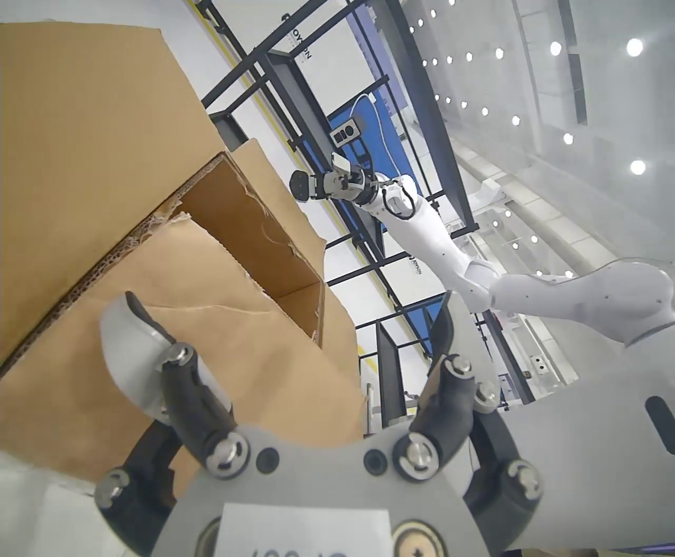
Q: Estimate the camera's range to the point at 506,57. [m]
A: It's about 3.660 m away.
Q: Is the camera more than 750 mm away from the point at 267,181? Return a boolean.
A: False
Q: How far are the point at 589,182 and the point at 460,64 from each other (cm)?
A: It comes to 312.0 cm.
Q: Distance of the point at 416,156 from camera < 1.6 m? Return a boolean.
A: False
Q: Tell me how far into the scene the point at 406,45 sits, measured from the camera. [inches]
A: The camera is 23.3 in from the point at 406,45.
